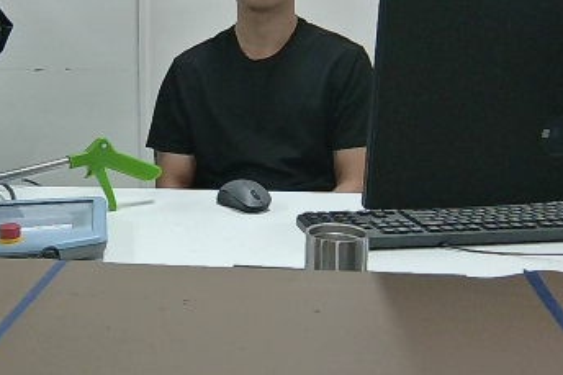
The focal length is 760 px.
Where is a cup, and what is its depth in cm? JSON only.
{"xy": [336, 246], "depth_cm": 67.6}
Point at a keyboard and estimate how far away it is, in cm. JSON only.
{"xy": [539, 221], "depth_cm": 107.6}
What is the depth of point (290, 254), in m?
0.993
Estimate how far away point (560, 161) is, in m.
0.735
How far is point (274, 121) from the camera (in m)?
1.538
